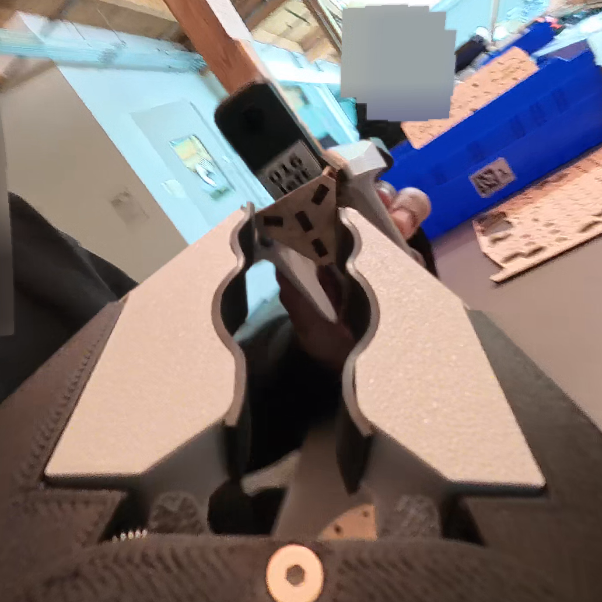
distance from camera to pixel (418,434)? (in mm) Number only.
71
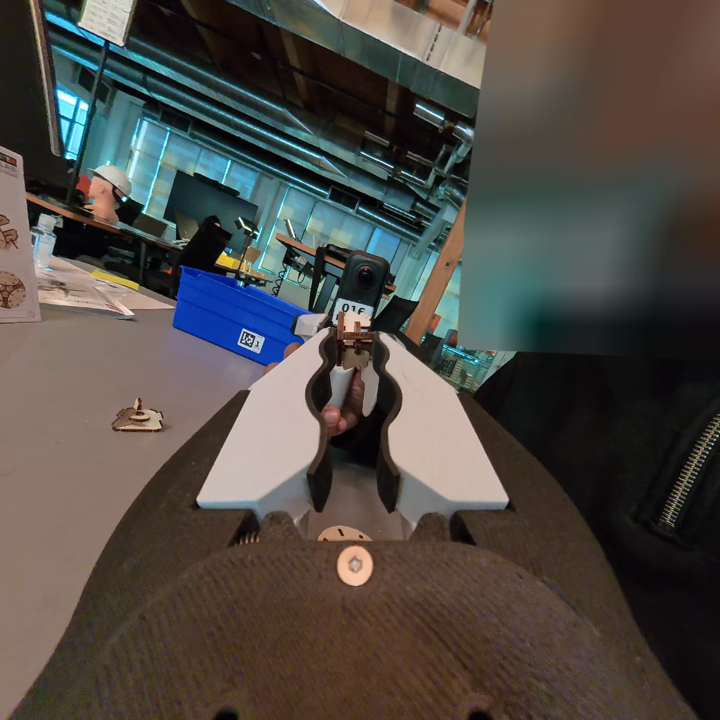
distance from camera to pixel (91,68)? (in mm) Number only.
4630
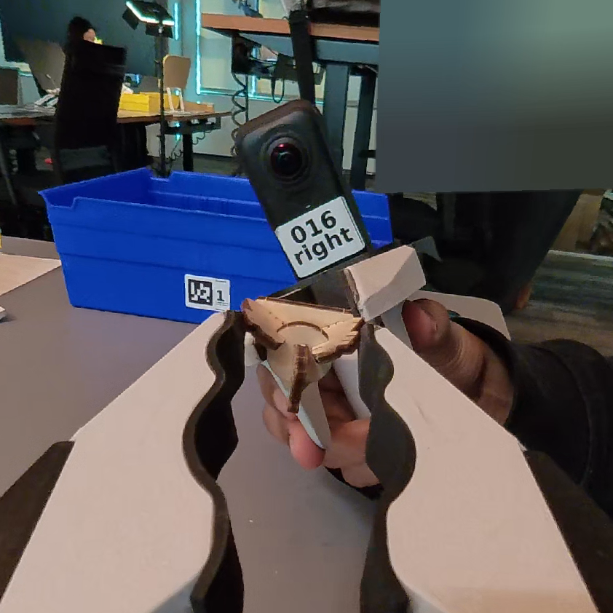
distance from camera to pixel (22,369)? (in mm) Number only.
421
